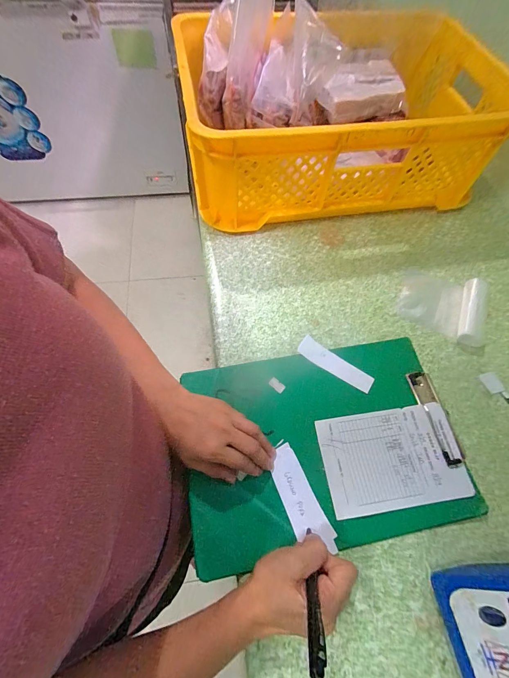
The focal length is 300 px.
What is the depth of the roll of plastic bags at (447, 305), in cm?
45.8
